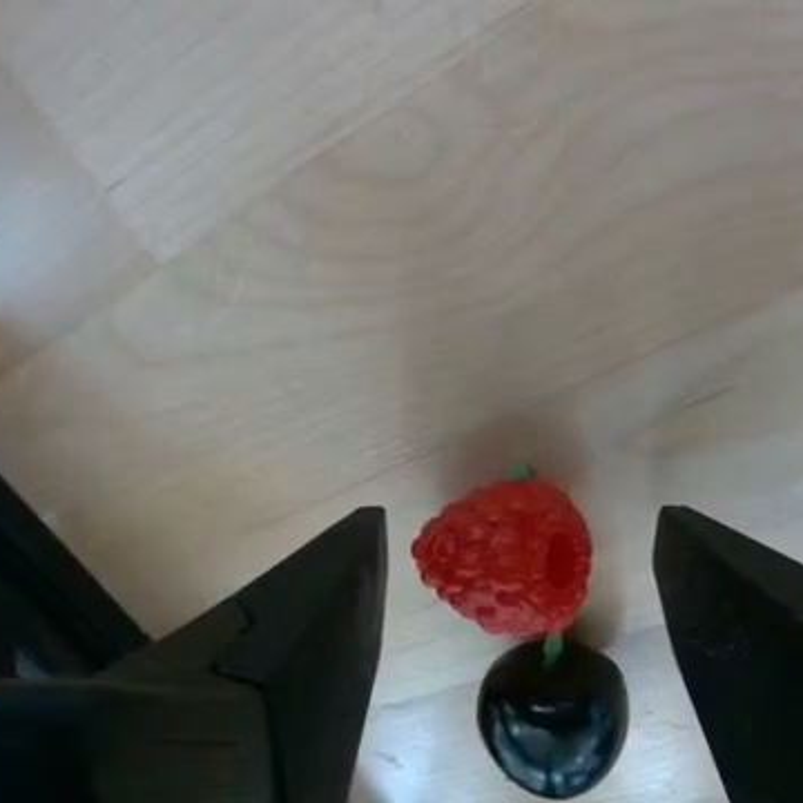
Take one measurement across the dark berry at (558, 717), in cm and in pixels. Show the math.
Real size ≈ 2.5 cm
Edge pixels: (478, 717), (627, 717)
Size in the image = 627 - 478 = 149 px
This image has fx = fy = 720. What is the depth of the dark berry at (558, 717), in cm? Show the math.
Distance = focal length * real size / size in the image = 720 * 2.5 / 149 = 12.1 cm
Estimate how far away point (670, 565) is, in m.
0.096
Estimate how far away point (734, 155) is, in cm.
9.1
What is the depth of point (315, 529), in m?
0.092
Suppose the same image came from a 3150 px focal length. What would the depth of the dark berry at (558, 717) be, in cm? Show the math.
Distance = focal length * real size / size in the image = 3150 * 2.5 / 149 = 52.9 cm
